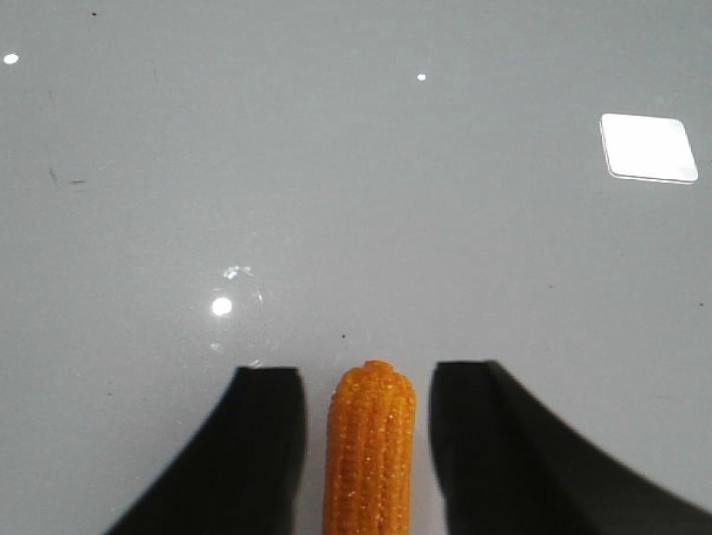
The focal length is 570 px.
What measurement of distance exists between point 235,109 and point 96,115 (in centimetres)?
11.2

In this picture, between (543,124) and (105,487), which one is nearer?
(105,487)

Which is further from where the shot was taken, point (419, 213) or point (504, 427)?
point (419, 213)

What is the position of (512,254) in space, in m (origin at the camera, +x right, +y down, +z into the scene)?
(0.110, -0.009, 0.406)

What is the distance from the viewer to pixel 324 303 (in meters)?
0.378

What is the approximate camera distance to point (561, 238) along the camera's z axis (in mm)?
416

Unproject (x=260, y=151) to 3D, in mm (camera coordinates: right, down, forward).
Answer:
(-76, -92, 455)

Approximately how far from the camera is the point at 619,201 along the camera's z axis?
438mm

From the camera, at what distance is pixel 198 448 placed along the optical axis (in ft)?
0.307

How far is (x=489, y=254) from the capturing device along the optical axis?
40.5 centimetres

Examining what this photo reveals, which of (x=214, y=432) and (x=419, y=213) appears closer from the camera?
(x=214, y=432)

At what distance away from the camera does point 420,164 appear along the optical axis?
45.3 cm

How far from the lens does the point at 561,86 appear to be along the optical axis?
515mm

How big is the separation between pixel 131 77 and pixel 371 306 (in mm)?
305

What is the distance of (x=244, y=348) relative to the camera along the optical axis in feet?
1.174

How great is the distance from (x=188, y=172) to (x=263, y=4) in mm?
234

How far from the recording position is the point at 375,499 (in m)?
0.271

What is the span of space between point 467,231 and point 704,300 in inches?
6.40

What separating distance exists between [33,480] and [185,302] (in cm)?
12.6

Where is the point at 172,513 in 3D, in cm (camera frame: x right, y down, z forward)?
(-2.4, 3.3, 7.8)

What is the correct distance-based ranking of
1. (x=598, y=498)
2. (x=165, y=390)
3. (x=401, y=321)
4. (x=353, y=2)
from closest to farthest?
(x=598, y=498)
(x=165, y=390)
(x=401, y=321)
(x=353, y=2)

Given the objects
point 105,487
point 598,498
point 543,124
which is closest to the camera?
point 598,498

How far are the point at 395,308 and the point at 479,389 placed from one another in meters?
0.267
